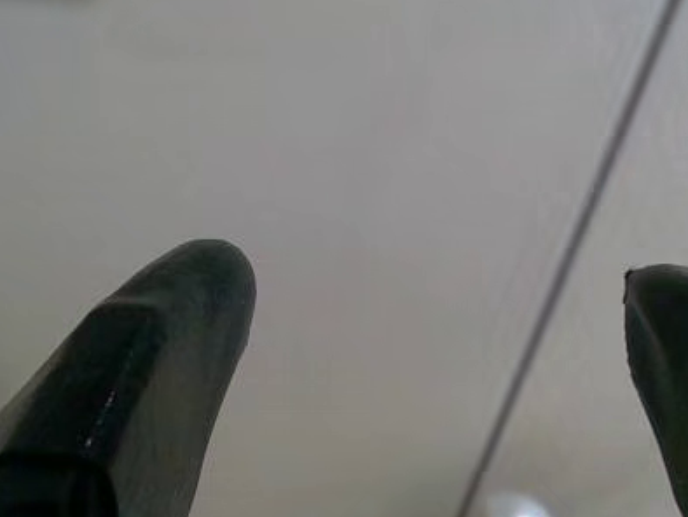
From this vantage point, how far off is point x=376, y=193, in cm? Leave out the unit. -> 32.8
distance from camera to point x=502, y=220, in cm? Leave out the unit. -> 33.9
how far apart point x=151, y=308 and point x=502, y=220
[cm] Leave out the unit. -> 28.0
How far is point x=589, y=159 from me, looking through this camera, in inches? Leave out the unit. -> 12.1
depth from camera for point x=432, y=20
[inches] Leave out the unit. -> 10.2
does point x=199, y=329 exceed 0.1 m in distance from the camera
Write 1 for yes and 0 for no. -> 0
